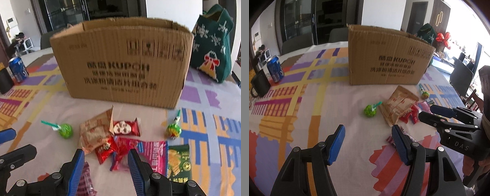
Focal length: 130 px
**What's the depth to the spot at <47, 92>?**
In camera coordinates, the spot at <47, 92> has a depth of 30.9 cm.

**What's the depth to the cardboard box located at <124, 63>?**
In camera coordinates, the cardboard box located at <124, 63> has a depth of 18.7 cm.

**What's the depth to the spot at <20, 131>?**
In camera coordinates, the spot at <20, 131> has a depth of 20.9 cm.

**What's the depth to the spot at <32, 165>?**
In camera coordinates, the spot at <32, 165> has a depth of 15.3 cm.

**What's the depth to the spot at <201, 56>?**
In camera coordinates, the spot at <201, 56> has a depth of 29.6 cm.

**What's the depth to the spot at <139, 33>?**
In camera coordinates, the spot at <139, 33> has a depth of 14.9 cm.

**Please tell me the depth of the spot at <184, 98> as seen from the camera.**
Relative to the camera, the spot at <184, 98> sits at a depth of 25.6 cm.

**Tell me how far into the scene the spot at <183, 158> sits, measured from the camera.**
The distance between the lens and the spot at <183, 158> is 14.8 cm.

